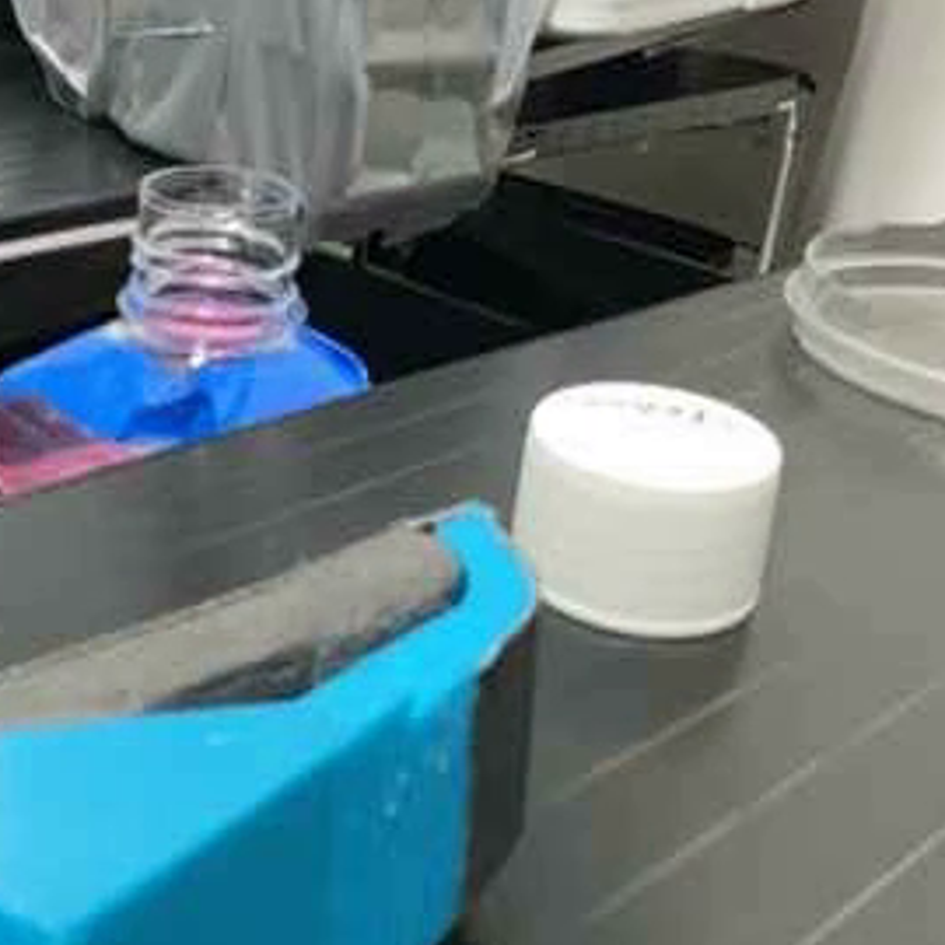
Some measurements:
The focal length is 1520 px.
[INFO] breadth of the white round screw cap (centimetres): 4
